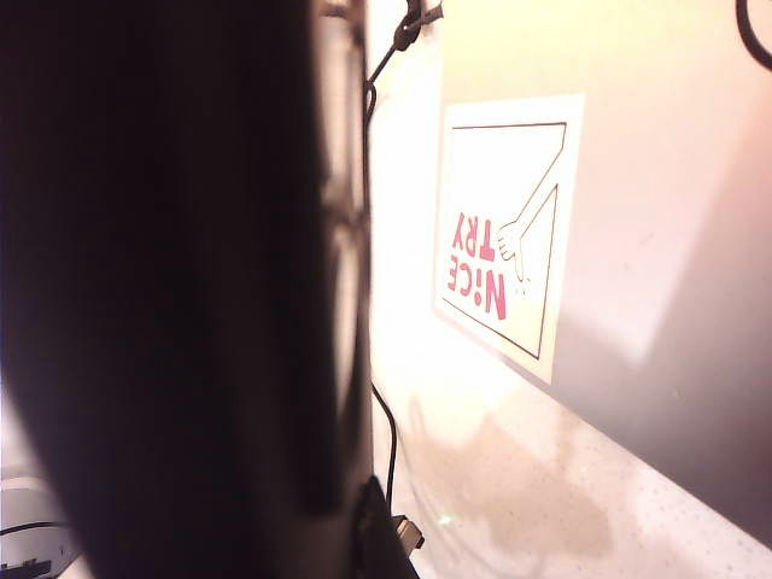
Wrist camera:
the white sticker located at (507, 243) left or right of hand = right
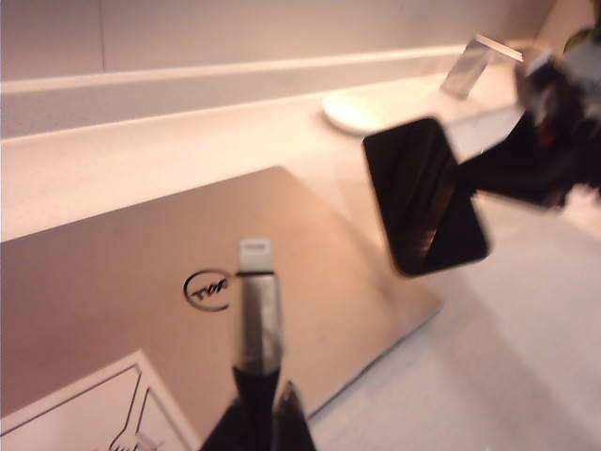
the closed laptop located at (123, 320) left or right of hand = left
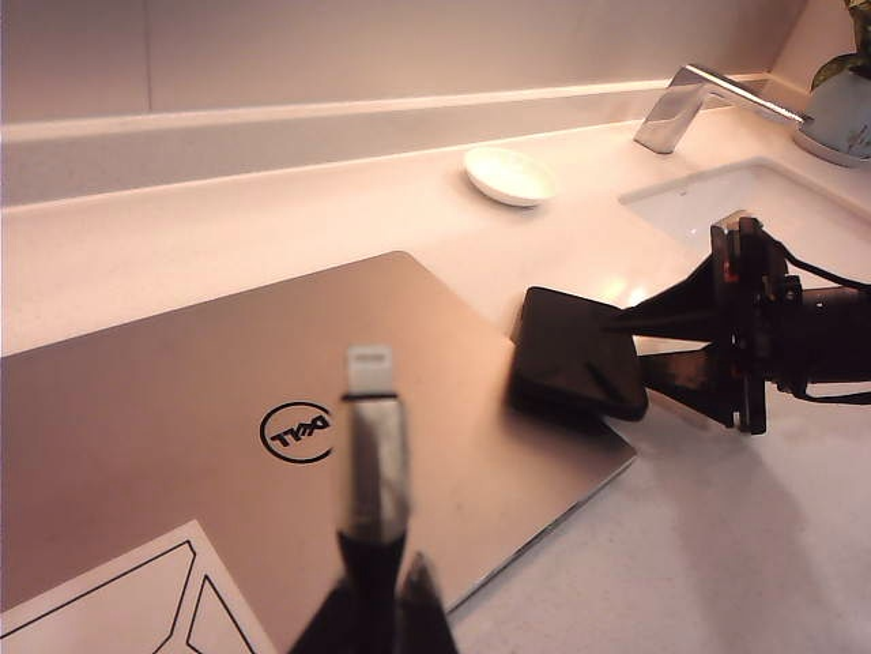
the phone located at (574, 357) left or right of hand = right
